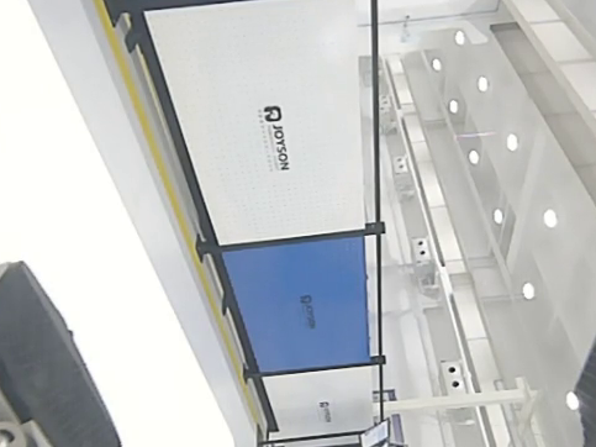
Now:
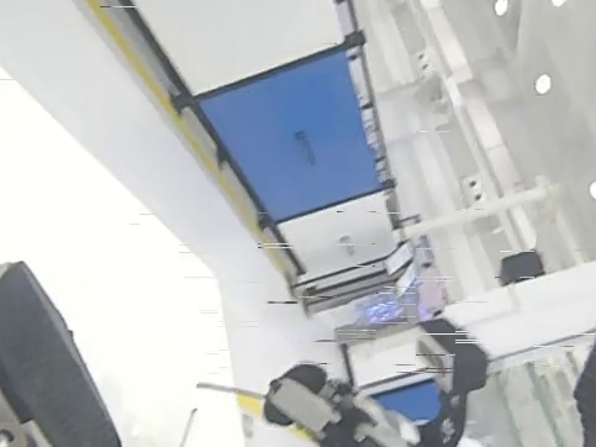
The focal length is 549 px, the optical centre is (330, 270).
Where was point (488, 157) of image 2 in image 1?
[468, 347]
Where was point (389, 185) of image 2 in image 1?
[379, 361]
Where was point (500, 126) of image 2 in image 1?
[484, 320]
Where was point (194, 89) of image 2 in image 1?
[220, 240]
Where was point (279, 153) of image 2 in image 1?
[283, 312]
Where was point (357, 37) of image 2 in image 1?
[377, 227]
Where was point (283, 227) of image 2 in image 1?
[266, 381]
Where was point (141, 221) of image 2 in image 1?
[205, 389]
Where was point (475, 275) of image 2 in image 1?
out of view
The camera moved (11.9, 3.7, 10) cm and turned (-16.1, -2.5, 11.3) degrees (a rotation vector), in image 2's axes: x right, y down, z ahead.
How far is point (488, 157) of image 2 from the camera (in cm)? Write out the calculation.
Same point in image 1: (468, 347)
Lens distortion: small
Corrected for the turn = (468, 347) rotated by (16.1, 2.5, -11.3) degrees = (492, 161)
Shift in x = 492 - 488 = 4 px, too small to triangulate
Depth by eye ≈ 593.8 cm
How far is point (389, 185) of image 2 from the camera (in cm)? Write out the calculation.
Same point in image 1: (379, 361)
Lens distortion: small
Corrected for the turn = (379, 361) rotated by (16.1, 2.5, -11.3) degrees = (405, 193)
Shift in x = 405 - 389 = 16 px
Pixels from centre = 405 - 330 = 75 px
Depth = (focal length × move right - pixels from centre × move ahead) / shift = (549 × 11.9 - 75 × 10) / 16 = (6533.1 - 750) / 16 = 5783.1 / 16 = 361.4 cm
